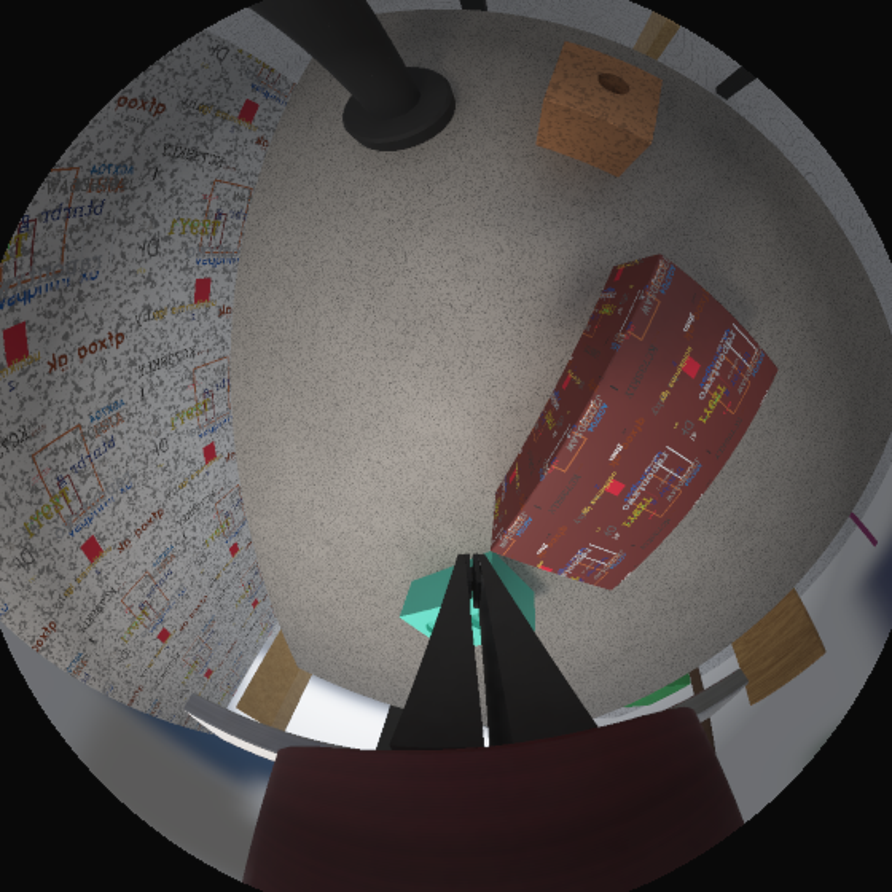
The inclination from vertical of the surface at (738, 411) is 90°.
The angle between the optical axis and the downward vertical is 29°.
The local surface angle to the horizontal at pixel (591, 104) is 1°.
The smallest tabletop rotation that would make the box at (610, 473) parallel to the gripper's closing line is 69°.
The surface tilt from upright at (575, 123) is 0°.
